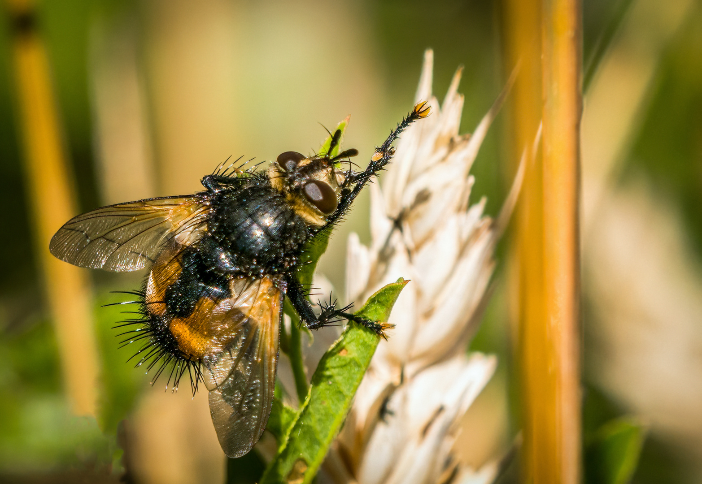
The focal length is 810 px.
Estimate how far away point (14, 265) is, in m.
0.052
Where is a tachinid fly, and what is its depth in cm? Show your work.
Position in the image: (226, 270)
Opposite edges: (147, 366), (422, 102)
Span in pixels = √((422 − 147)² + (366 − 102)²) = 381 px
Actual span ≈ 1.7 cm
Depth = focal length × actual span ÷ span in pixels = 810 × 1.7 ÷ 381 = 3.6 cm
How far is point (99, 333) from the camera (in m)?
0.047
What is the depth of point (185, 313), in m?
0.036
